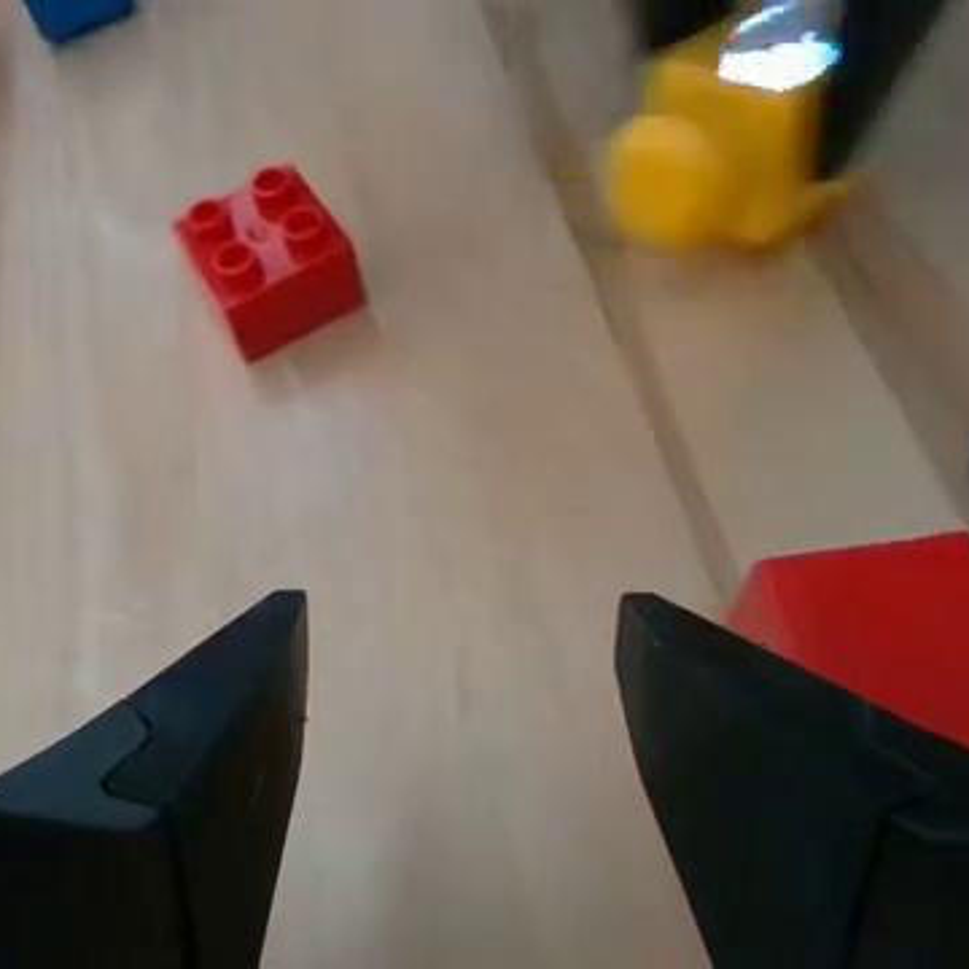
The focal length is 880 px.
Prompt: How far is the red square four-stud block from where the fingertips are (millimetres)? Reply in plain English.
Response: 108 millimetres, roughly.

